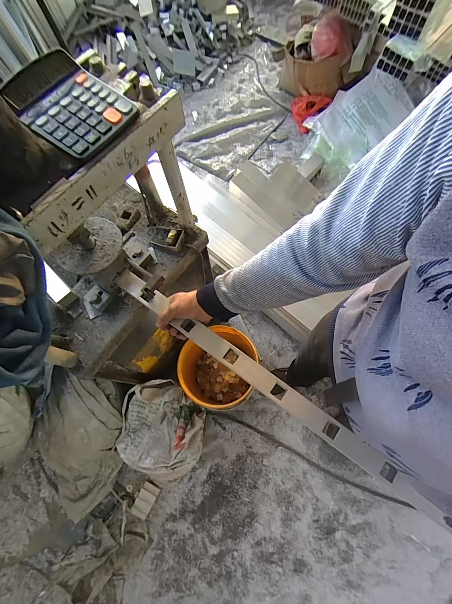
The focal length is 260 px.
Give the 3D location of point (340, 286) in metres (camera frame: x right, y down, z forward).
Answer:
(0.161, -0.019, 0.363)

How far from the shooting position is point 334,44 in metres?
1.54

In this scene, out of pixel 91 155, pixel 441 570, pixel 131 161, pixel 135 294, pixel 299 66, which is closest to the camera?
pixel 91 155

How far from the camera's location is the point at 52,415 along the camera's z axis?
100.4 cm

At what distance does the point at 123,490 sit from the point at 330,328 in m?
1.14

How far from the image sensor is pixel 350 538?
0.97m

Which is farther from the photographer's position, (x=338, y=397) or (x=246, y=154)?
(x=246, y=154)

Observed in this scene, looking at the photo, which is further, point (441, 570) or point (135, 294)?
point (441, 570)

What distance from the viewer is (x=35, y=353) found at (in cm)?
33.5

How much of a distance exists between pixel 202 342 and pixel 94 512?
1009 millimetres

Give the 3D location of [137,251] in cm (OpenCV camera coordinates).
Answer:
(-21.0, -11.7, 65.9)

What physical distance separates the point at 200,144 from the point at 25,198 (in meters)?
1.67

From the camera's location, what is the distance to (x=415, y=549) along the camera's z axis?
3.123ft

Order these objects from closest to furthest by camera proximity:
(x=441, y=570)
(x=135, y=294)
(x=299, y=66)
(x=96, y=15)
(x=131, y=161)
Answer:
(x=131, y=161) < (x=135, y=294) < (x=441, y=570) < (x=299, y=66) < (x=96, y=15)

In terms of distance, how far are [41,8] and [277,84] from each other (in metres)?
1.48

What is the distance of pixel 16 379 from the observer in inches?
11.62

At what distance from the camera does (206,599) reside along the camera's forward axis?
0.95 meters

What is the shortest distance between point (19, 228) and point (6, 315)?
0.10m

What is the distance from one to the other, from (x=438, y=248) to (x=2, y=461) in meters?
1.41

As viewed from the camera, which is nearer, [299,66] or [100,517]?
[100,517]

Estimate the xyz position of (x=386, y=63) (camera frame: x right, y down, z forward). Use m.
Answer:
(0.716, -1.049, 1.202)

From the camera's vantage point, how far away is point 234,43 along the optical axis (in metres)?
2.05

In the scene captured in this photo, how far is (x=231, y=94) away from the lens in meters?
1.95
